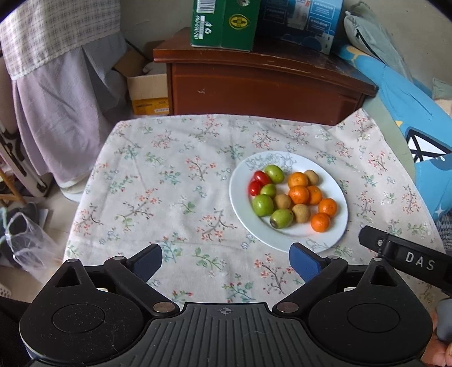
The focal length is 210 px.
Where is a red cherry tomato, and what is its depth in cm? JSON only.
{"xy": [259, 176], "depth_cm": 33.4}
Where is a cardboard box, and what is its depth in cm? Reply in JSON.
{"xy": [220, 23], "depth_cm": 27.7}
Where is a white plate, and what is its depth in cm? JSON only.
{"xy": [276, 238], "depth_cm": 28.1}
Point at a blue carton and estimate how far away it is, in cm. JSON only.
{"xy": [308, 23], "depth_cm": 41.4}
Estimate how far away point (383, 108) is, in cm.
34.6
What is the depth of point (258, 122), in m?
0.446
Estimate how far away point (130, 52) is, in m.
0.552
